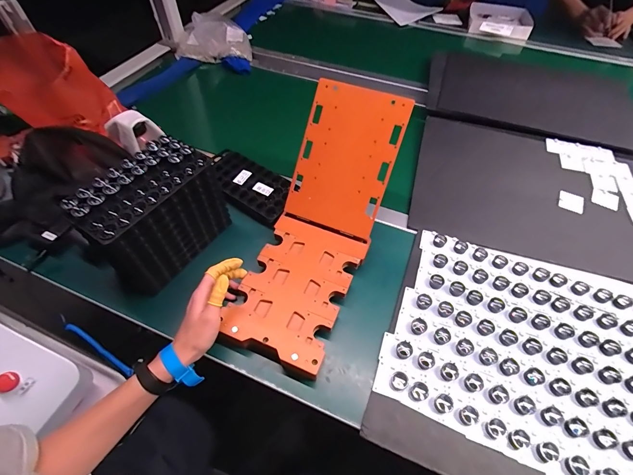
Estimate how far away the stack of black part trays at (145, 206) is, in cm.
52.5
